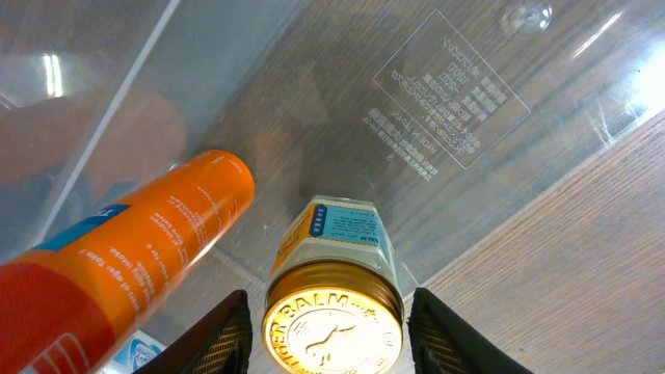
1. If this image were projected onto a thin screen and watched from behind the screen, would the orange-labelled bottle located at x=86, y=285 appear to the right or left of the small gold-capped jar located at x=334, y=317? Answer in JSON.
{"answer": "right"}
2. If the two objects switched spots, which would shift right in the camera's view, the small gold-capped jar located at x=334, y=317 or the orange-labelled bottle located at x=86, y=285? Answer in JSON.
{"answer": "the orange-labelled bottle"}
